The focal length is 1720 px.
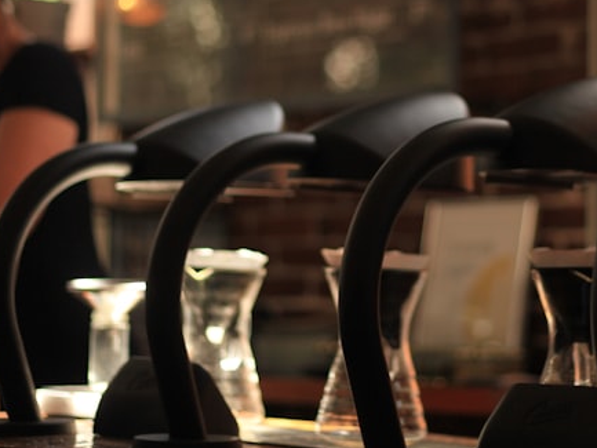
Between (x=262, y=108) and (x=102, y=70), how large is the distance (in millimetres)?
3494

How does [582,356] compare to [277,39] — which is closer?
[582,356]

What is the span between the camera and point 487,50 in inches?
166

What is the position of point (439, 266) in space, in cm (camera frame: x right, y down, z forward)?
(34, 10, 418)

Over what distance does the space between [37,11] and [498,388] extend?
176 cm

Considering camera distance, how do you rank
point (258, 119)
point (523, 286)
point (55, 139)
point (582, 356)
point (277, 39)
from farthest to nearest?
point (277, 39) → point (523, 286) → point (55, 139) → point (258, 119) → point (582, 356)

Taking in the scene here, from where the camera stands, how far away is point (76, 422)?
6.14 feet

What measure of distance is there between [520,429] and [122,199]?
3984 mm

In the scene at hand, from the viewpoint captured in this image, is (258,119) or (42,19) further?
(42,19)

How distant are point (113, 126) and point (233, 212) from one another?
1.88 ft

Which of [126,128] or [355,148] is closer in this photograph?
[355,148]

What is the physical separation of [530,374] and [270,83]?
125 cm

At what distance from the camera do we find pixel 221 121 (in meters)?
1.82

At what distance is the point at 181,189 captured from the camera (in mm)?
1539

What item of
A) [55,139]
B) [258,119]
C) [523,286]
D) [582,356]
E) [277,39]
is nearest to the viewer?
[582,356]

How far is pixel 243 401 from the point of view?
185 cm

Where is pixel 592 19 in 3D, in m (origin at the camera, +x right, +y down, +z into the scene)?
(0.68, -0.47, 3.96)

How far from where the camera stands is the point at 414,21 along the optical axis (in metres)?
4.34

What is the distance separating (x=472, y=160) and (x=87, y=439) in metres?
0.45

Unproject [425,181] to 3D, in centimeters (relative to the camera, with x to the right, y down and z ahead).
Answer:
(11, -4, 155)

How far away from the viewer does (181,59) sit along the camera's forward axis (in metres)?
5.06

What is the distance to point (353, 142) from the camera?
1.60 meters

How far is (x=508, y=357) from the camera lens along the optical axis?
3903 mm
